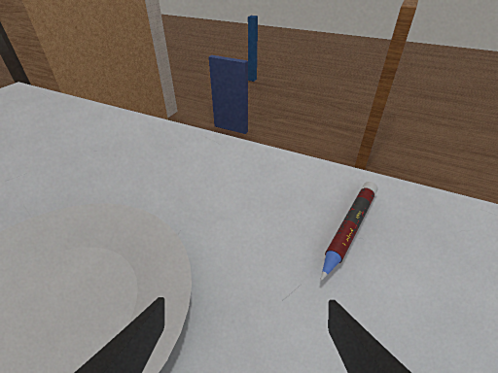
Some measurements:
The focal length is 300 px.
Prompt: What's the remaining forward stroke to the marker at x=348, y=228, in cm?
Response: 11.7 cm.

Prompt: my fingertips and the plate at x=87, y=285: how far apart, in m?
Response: 0.155 m.

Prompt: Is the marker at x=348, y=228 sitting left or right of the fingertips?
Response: Right.

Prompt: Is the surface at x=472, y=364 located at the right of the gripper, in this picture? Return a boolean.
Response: True

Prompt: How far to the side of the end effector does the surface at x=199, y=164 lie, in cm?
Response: Left 5.9 cm.

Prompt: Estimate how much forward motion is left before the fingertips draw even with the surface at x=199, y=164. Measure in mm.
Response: 220 mm.

